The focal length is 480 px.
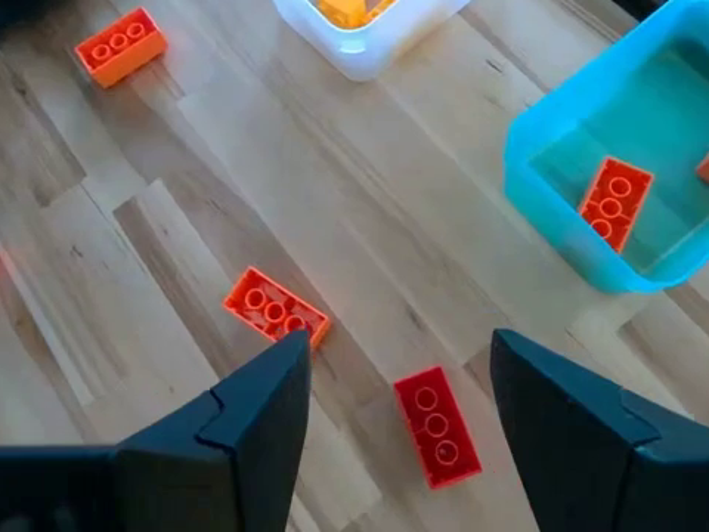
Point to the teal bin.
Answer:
(551, 176)

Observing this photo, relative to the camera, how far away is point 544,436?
0.08 meters

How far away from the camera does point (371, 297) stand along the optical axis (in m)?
0.33

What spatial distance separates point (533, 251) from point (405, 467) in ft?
0.54

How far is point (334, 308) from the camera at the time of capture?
32.9cm

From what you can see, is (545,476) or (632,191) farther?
(632,191)

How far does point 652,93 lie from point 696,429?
362 mm

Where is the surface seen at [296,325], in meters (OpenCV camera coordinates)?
(-0.038, 0.039, 0.313)

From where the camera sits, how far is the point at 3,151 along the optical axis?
39.3cm

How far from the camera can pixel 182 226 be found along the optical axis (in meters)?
0.36

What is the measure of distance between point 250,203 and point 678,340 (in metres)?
0.30

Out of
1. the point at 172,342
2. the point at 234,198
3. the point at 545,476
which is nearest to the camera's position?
the point at 545,476

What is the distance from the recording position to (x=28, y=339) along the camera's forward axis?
34.7 cm

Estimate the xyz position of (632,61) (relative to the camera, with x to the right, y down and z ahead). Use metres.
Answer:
(0.195, -0.143, 0.330)

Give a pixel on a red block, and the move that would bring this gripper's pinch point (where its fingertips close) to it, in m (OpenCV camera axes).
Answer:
[437,426], offset (0.037, 0.077, 0.174)

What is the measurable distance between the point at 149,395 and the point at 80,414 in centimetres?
5.0

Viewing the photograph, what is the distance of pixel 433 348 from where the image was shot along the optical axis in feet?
1.03

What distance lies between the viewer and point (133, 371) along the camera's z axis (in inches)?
13.08

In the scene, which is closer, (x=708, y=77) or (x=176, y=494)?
(x=176, y=494)
